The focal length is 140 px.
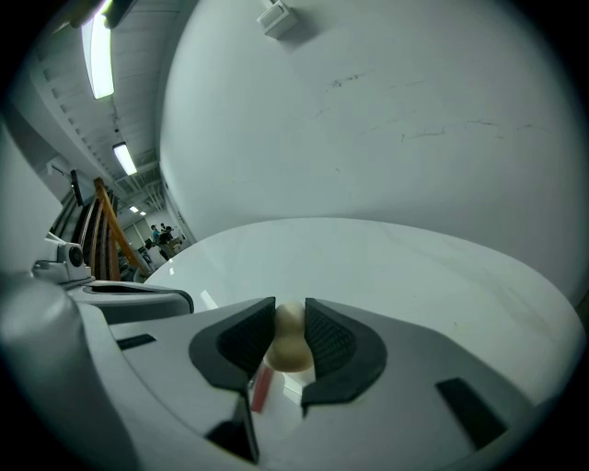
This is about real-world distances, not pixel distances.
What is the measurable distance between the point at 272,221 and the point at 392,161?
43.8 centimetres

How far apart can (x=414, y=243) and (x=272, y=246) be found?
0.989 feet

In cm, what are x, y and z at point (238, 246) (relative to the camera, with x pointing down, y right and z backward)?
(4.8, -17.1, -42.7)

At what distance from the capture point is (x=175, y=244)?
3.472m

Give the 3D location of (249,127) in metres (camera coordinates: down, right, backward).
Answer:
(-0.364, -0.148, -0.407)

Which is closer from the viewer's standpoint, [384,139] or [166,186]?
[384,139]

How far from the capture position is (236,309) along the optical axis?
81 millimetres

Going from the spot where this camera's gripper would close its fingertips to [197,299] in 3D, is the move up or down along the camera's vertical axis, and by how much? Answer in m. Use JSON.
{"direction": "down", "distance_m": 0.089}

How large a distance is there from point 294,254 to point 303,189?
0.714 ft

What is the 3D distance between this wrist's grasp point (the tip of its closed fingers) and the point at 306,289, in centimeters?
9.5

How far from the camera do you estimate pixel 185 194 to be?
57.46 inches

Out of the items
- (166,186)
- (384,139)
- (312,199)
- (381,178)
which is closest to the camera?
(384,139)

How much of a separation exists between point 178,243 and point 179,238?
5.80 inches

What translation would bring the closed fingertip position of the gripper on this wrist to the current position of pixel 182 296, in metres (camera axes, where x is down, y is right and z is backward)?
(-0.004, -0.076, 0.022)

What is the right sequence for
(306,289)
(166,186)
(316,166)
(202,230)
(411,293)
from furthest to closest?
(166,186)
(202,230)
(316,166)
(306,289)
(411,293)

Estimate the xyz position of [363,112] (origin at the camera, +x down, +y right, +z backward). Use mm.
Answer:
(-244, 146, -214)

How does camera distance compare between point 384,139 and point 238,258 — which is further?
point 238,258

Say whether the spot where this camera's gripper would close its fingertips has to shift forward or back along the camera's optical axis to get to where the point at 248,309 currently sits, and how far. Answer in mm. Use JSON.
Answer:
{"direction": "back", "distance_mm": 22}

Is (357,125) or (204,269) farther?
(204,269)

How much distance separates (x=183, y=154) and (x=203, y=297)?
1.319 metres

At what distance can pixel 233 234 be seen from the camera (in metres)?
0.591

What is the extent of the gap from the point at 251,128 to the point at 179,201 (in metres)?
2.432

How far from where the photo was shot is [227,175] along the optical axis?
63.7cm

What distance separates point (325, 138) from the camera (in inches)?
11.57

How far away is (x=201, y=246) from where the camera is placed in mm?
595

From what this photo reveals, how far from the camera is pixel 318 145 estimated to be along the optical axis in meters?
0.314

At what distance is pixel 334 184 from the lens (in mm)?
341
